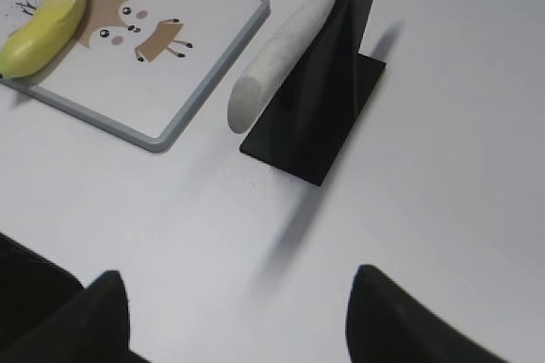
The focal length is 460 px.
**To get the tool pointing straight at the white handle, which way do I go and by how much? Use a full sentence.**
Aiming the tool tip at the white handle without moving forward requires 0.023 m right and 0.044 m up.

**How far is the white handle from me, looking through this camera? Use a full sentence.**
In camera coordinates, the white handle has a depth of 0.248 m.

